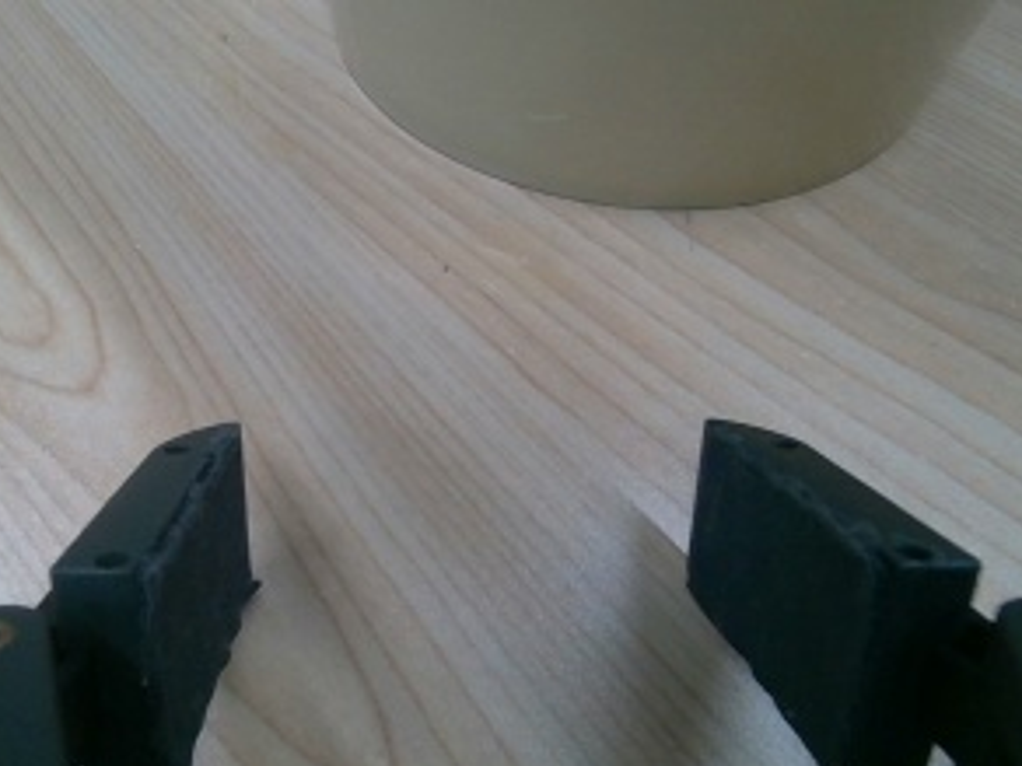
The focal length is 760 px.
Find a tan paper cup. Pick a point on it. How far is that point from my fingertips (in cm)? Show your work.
Where the fingertips would meet: at (464, 464), depth: about 11.2 cm
Tan paper cup: at (638, 103), depth: about 12.6 cm
Forward = object depth - fingertip depth = 12.6 - 11.2 = 1.4 cm
Right of the fingertips: about 3.0 cm
Down from the fingertips: about -5.9 cm
Straight-line distance = sqrt(forward^2 + right^2 + down^2) = sqrt(1.4^2 + 3.0^2 + (-5.9)^2) = 6.8 cm
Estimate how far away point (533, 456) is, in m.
0.116
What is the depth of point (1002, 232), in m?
0.139
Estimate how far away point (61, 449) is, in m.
0.117
